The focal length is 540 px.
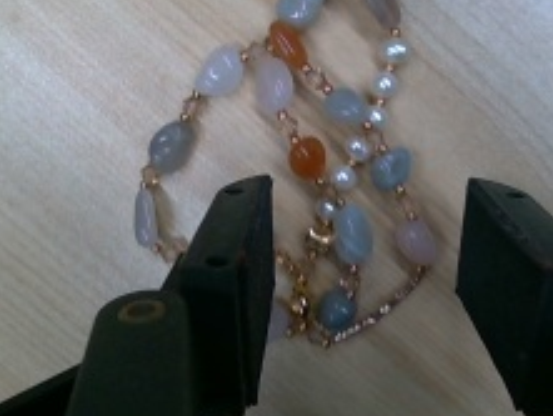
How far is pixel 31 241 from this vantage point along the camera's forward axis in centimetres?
12.5

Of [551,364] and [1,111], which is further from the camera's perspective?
[1,111]

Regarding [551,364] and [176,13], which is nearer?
[551,364]

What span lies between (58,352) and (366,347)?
0.07 m

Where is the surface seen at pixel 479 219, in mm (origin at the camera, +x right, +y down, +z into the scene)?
(34, 2, 88)

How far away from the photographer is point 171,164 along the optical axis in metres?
0.12

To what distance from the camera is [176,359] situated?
0.06 metres

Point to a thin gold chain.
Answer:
(379, 312)

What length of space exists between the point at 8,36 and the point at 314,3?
6.5 cm

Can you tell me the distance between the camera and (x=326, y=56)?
11.2cm

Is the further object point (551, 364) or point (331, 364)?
point (331, 364)

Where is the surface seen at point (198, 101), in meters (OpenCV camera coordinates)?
(-0.016, -0.022, 0.116)

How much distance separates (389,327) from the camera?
0.12 m

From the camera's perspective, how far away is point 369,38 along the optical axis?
0.11 meters

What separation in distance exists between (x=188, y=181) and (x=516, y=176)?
0.07 metres

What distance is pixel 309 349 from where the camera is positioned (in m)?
0.12

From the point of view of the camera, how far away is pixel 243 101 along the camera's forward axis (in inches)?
4.55
